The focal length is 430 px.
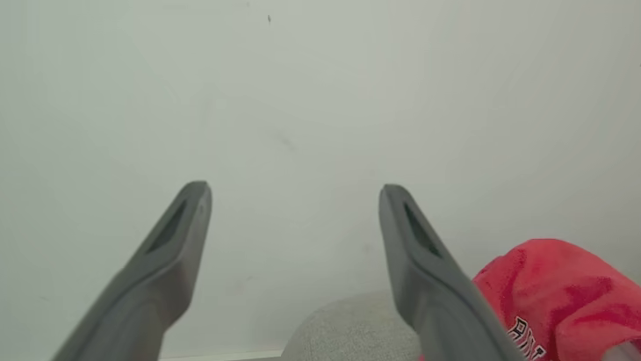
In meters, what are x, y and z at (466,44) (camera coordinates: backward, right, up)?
(-0.573, 0.194, 0.182)

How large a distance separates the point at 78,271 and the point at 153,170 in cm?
19.2

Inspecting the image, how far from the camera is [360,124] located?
592 millimetres

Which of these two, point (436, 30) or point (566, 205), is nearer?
point (436, 30)

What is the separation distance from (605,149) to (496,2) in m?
0.293

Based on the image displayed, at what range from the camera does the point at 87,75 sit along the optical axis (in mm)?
514

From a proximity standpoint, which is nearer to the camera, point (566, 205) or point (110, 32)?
point (110, 32)

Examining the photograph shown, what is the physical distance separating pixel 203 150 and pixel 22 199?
0.251m

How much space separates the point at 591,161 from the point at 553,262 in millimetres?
478

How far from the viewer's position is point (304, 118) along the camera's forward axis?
57.7cm

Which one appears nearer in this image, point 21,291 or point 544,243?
point 544,243

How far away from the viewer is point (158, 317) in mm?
77

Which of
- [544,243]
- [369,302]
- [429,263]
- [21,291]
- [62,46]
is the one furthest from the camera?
[21,291]

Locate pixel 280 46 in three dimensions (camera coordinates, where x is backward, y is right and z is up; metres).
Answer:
(-0.539, -0.052, 0.171)

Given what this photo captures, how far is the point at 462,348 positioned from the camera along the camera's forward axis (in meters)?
0.067

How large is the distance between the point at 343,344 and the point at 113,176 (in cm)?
38.4

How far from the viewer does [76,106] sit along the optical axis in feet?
1.718

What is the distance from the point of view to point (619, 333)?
0.689 feet

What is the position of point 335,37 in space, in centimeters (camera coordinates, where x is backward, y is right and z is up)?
(-54.6, 1.9, 18.4)

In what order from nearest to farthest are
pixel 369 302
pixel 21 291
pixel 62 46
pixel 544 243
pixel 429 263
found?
pixel 429 263 < pixel 544 243 < pixel 369 302 < pixel 62 46 < pixel 21 291

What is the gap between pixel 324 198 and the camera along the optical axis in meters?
0.623

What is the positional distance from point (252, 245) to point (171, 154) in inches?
7.00

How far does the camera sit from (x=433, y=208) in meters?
0.656
